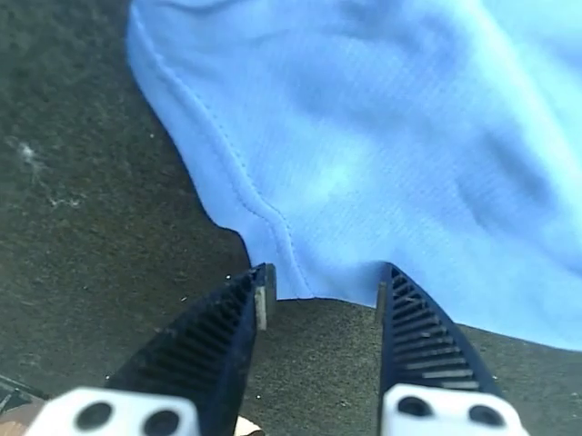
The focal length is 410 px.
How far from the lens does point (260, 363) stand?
0.598ft

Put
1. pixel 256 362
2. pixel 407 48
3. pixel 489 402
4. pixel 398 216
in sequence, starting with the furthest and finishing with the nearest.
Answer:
pixel 256 362 > pixel 398 216 > pixel 407 48 > pixel 489 402

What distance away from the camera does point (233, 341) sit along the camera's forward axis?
99 mm

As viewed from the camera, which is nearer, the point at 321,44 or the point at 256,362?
the point at 321,44

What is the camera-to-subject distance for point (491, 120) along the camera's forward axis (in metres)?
0.11

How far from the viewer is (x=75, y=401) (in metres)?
0.07

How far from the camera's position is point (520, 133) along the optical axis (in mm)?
113

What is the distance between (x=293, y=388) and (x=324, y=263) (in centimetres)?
8.7

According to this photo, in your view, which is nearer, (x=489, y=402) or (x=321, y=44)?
(x=489, y=402)

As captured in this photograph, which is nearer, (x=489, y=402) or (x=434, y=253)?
(x=489, y=402)

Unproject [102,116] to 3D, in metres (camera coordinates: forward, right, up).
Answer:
(0.119, -0.057, 0.029)

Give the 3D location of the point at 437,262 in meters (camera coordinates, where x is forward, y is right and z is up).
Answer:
(0.133, 0.044, -0.014)

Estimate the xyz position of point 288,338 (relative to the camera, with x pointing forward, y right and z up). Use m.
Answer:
(0.171, -0.005, -0.050)

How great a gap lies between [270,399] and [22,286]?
0.12m

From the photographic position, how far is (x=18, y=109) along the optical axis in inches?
4.71

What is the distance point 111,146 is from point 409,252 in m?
0.10

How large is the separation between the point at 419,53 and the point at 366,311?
9.6 centimetres

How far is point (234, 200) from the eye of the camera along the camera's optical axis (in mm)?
129

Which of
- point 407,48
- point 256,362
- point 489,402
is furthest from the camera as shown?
point 256,362

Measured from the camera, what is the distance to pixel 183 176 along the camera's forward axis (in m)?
0.13

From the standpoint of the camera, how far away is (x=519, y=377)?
175mm

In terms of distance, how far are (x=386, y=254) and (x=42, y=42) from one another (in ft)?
0.38

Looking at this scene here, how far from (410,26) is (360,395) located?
158 millimetres
